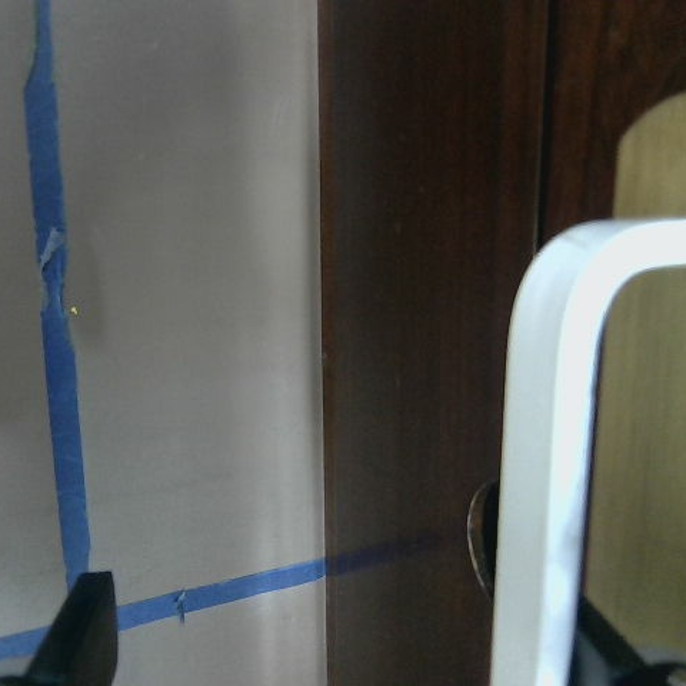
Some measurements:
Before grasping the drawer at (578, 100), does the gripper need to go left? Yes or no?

no

